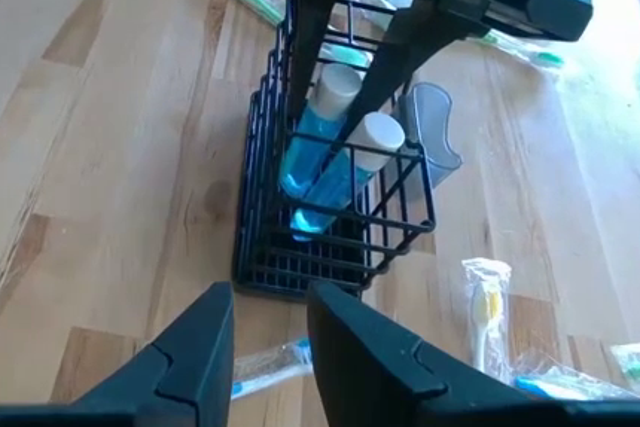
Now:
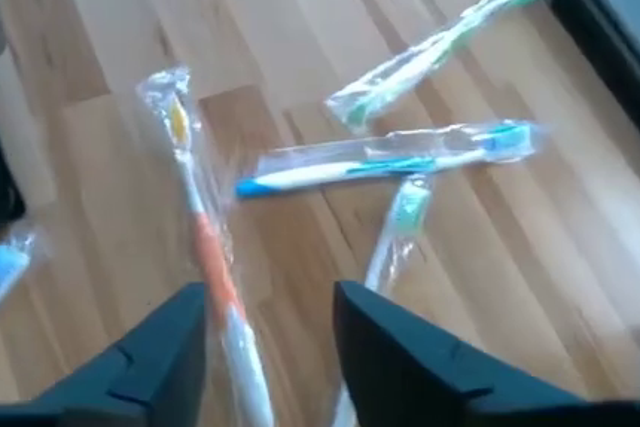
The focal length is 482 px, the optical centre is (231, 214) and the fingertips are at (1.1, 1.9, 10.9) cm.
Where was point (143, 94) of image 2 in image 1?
[465, 268]
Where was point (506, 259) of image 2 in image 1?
out of view
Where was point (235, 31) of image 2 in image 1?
[546, 254]
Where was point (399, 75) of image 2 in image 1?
out of view
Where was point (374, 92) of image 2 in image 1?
out of view
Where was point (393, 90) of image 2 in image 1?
out of view
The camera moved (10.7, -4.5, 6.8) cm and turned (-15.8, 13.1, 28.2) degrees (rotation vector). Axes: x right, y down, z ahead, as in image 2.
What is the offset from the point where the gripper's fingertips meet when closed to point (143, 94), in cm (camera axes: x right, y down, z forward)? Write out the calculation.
In image 1: (465, 268)
Lens distortion: small
Without the rotation = (465, 268) rotated by (15.8, -13.1, -28.2) degrees = (316, 53)
Disparity in x = 316 − 143 = 173 px
Pixels from centre = 316 − 231 = 85 px
Depth = (focal length × move right − pixels from centre × move ahead) / disparity = (482 × 10.7 − 85 × 6.8) / 173 = (5157.4 − 578) / 173 = 4579.4 / 173 = 26.5 cm
Right of the camera = (x − centre x) × depth / focal length = (143 − 231) × 26.5 / 482 = -4.8 cm
Down from the camera = (y − centre y) × depth / focal length = (94 − 214) × 26.5 / 482 = -6.6 cm
From the fingertips = (right, down, depth) − fingertips = (-4.8, -6.6, 26.5) − (1.1, 1.9, 10.9) = (-5.9, -8.5, 15.6) cm
Between the fingers? no
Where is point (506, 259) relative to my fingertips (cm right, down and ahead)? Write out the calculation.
In image 1: out of view, so can't triangulate
Depth by eye ≈ 27.6 cm
Right of the camera ≈ 15.9 cm
Down from the camera ≈ 2.6 cm
From the fingertips = (right, down, depth) − fingertips = (15.9, 2.6, 27.6) − (1.1, 1.9, 10.9) = (14.8, 0.7, 16.7) cm
Between the fingers? no
